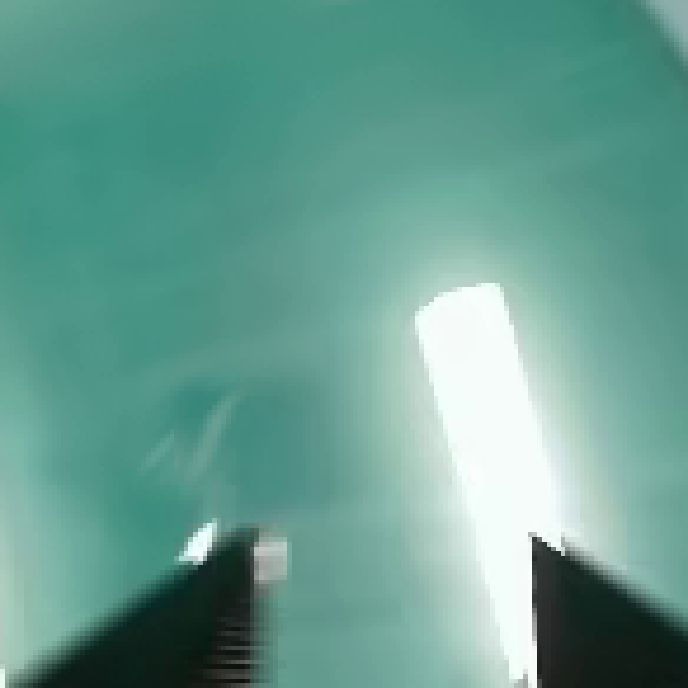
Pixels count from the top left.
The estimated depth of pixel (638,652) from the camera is 12.1 cm.
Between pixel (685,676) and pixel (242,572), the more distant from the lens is pixel (242,572).
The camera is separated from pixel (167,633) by 12.6 cm.
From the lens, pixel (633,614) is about 13.3 cm away.
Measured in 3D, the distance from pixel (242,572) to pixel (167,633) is 2.4 cm.
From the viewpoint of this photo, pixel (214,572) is 14.5 cm away.
